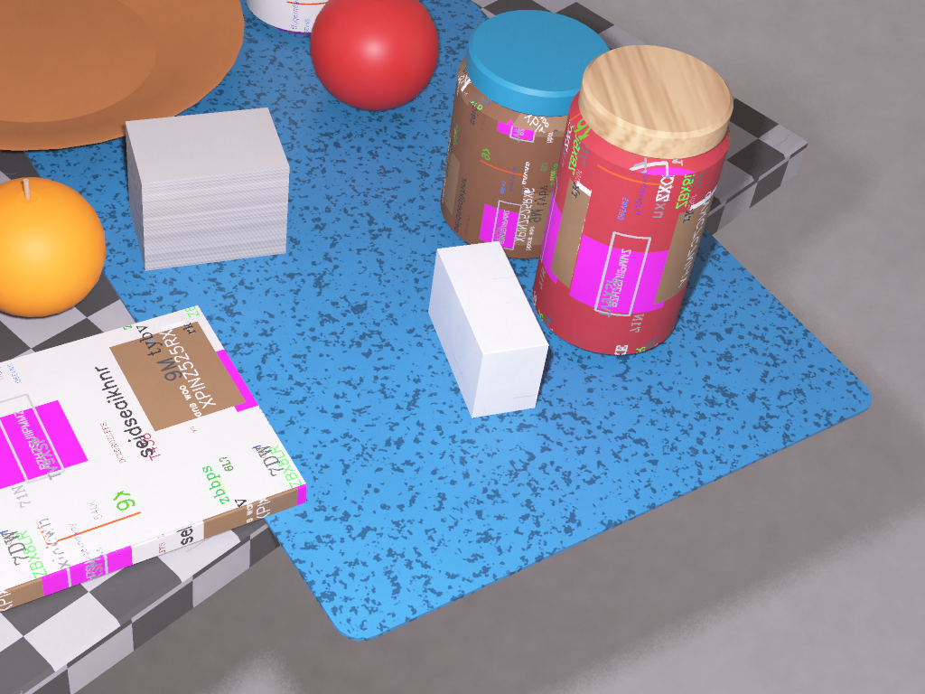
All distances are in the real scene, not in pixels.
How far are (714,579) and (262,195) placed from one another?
3.329ft

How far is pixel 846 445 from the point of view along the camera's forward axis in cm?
180.4

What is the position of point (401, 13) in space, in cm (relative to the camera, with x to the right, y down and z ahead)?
(-3.3, -18.1, 83.8)

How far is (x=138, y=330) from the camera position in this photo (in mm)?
722

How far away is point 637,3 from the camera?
2415 mm

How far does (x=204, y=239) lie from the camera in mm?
764

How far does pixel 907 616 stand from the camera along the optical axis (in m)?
1.640

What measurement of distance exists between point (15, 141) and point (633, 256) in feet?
1.072

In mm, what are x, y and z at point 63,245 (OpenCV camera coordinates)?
(-181, -46, 703)

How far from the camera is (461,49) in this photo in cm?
93.1

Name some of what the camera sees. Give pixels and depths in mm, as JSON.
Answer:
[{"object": "jar", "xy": [631, 198], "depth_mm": 685}]

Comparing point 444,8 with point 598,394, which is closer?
point 598,394

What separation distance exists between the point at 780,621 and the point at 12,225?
1.118 m

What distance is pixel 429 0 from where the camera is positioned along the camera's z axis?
964 millimetres

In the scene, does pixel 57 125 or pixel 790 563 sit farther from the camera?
pixel 790 563

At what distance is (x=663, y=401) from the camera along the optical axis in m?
0.745

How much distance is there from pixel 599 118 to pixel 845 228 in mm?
1485

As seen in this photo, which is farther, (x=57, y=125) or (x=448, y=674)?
(x=448, y=674)
